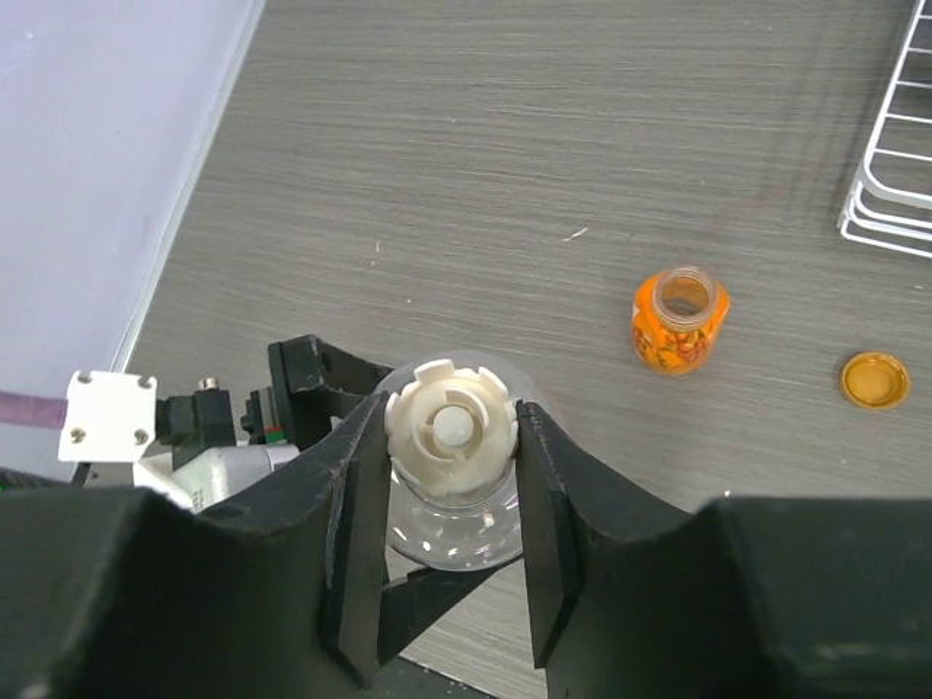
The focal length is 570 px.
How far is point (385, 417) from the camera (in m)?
0.14
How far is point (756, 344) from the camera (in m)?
0.43
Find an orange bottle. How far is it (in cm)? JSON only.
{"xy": [680, 305], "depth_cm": 36.2}
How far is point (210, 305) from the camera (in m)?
0.58
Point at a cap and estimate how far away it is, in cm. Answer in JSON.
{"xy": [875, 377], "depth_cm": 40.4}
